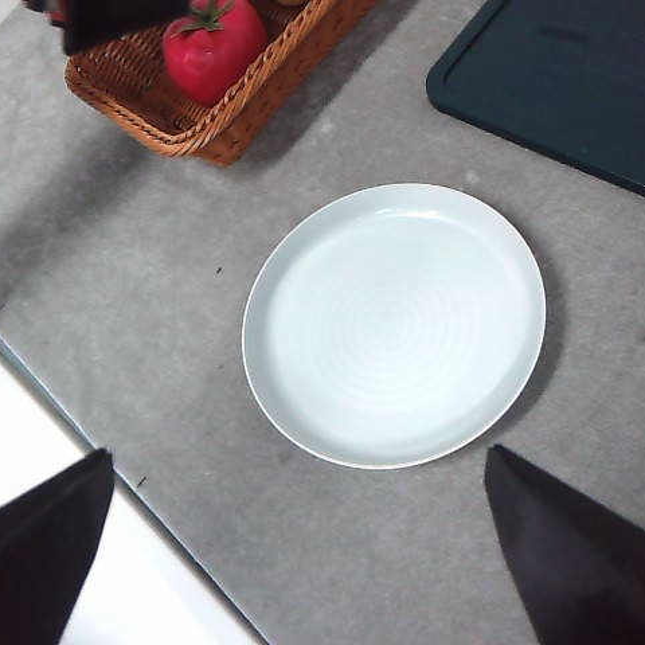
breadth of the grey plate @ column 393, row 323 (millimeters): 185
